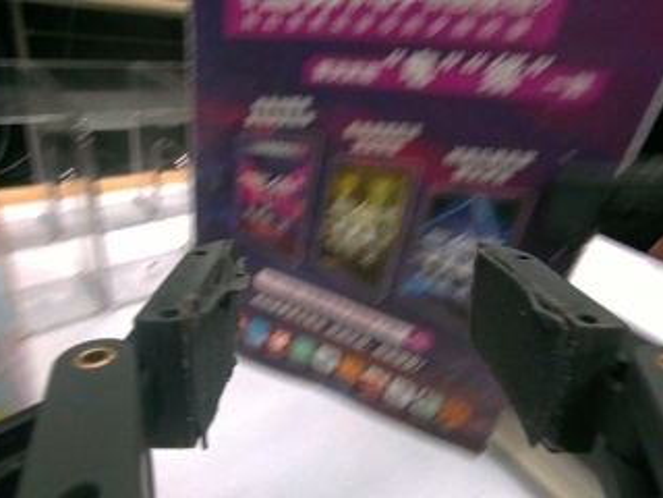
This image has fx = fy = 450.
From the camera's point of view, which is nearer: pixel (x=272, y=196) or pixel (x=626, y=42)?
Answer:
pixel (x=626, y=42)
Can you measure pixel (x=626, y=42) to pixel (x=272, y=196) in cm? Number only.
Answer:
15.4
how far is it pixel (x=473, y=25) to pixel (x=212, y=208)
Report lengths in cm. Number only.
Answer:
14.9
